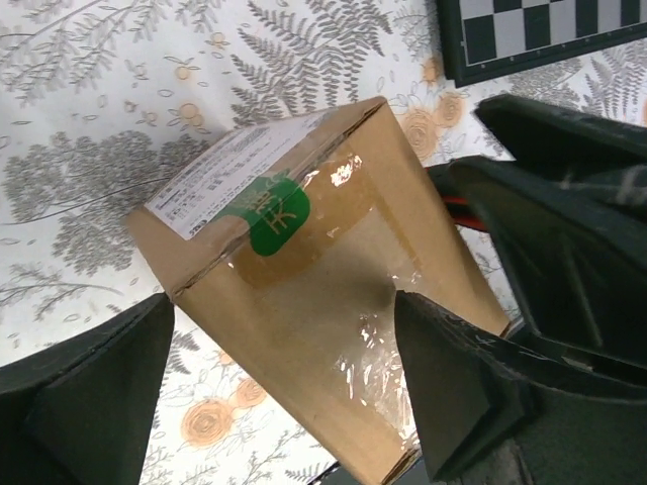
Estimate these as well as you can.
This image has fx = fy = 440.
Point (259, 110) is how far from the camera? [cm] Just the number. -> 30.6
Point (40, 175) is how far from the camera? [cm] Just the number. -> 24.6
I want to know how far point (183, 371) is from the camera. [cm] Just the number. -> 30.9
